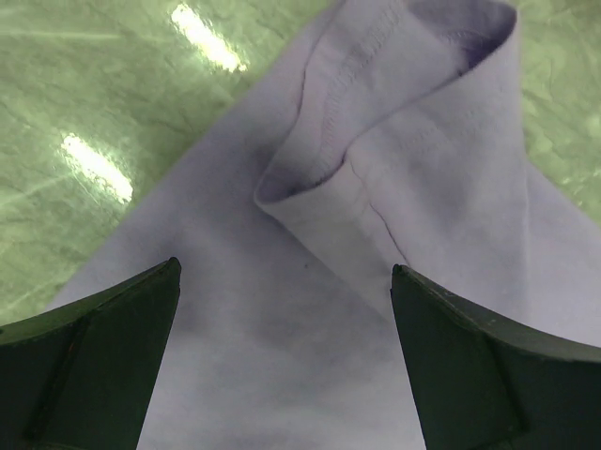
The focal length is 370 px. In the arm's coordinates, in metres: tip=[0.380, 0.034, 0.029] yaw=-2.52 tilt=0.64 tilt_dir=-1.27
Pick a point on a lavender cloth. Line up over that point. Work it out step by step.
Lavender cloth: pixel (372, 157)
Spot straight below the gripper: (277, 256)
Gap right in the picture ≈ 0.039 m
Gap up in the picture ≈ 0.044 m
Picture right, in the arm's axes = (cos(yaw), sin(yaw)) = (cos(-2.52), sin(-2.52)) = (-0.813, -0.582)
Picture up, in the arm's axes = (-sin(yaw), cos(yaw)) = (0.582, -0.813)
Move = gap right × picture right + gap up × picture up = 0.039 × (-0.813, -0.582) + 0.044 × (0.582, -0.813) = (-0.006, -0.058) m
Target = tip + move = (0.380, 0.034) + (-0.006, -0.058) = (0.374, -0.024) m
Length of the move = √((-0.006)² + (-0.058)²) = 0.058 m
Lined up before moving (within 0.02 m)? 0.058 ≥ 0.02, so no
